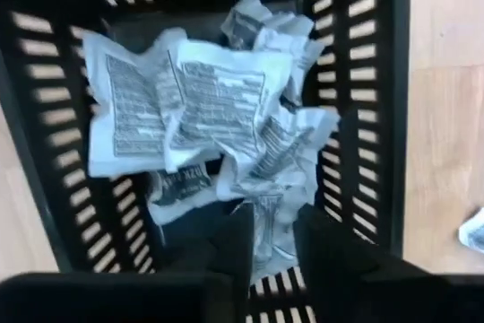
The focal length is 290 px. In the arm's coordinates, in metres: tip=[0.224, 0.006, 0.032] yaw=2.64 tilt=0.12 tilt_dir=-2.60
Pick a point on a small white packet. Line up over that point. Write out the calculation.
Small white packet: pixel (182, 193)
Going straight down, the gripper lands at: (267, 199)
Offset right in the picture ≈ -0.036 m
Offset up in the picture ≈ 0.000 m
Picture right, in the arm's axes = (cos(yaw), sin(yaw)) = (cos(2.64), sin(2.64)) = (-0.877, 0.481)
Picture up, in the arm's axes = (-sin(yaw), cos(yaw)) = (-0.481, -0.877)
Move = offset right × picture right + offset up × picture up = -0.036 × (-0.877, 0.481) + 0.000 × (-0.481, -0.877) = (0.032, -0.017) m
New position = tip + move = (0.224, 0.006) + (0.032, -0.017) = (0.256, -0.011) m
Distance to move = √(0.032² + (-0.017)²) = 0.036 m
Lined up before moving (within 0.02 m)? 0.036 ≥ 0.02, so no
